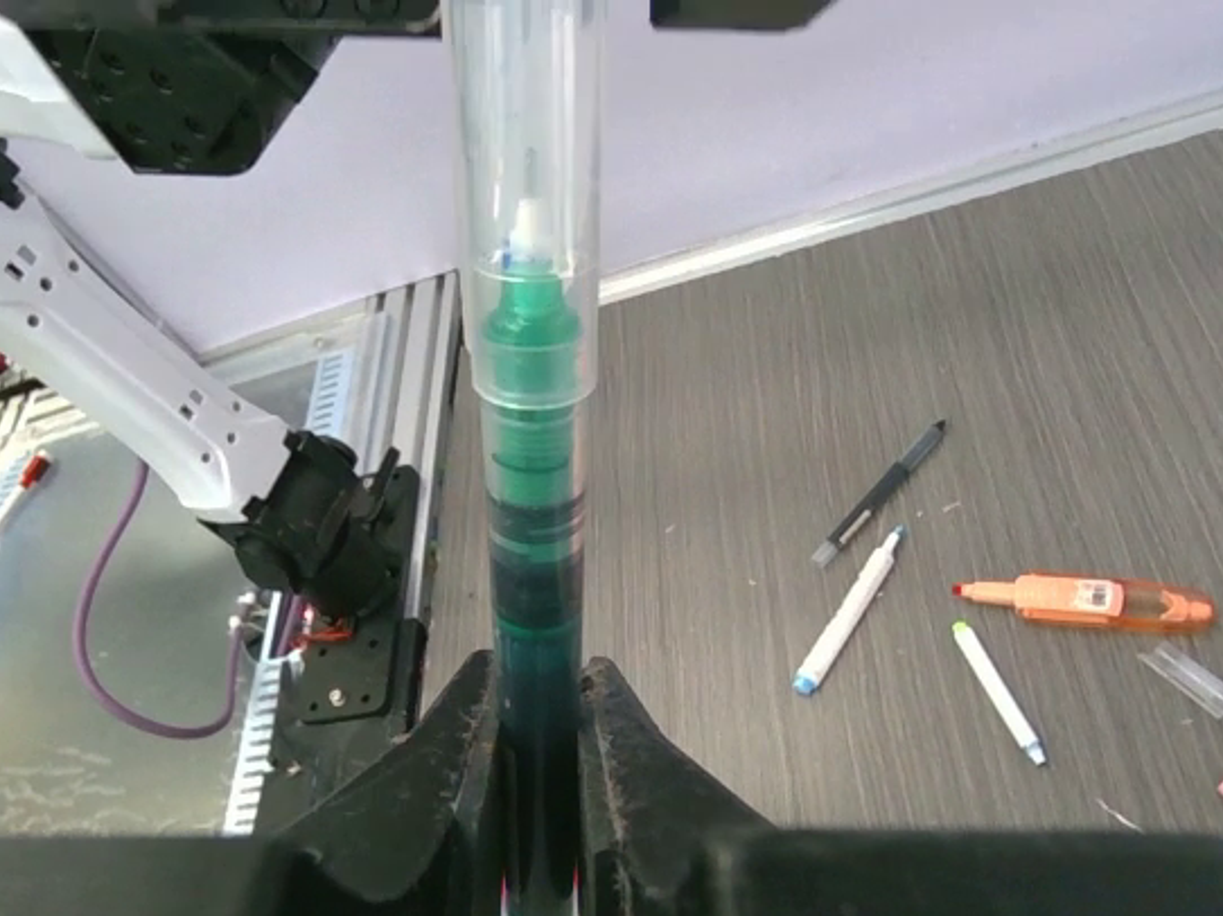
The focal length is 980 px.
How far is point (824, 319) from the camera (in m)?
0.662
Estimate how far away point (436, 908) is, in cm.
6.9
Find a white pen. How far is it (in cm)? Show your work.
Location: (876, 565)
Opposite edges: (799, 693), (903, 526)
Apparent span = √((903 − 799)² + (693 − 526)²) = 197 px
Actual span ≈ 11.4 cm
Distance from the camera = focal length × actual span ÷ apparent span = 980 × 11.4 ÷ 197 = 56.7 cm
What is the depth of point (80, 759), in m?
0.717
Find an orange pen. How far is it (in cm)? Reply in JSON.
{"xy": [1057, 599], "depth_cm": 48.7}
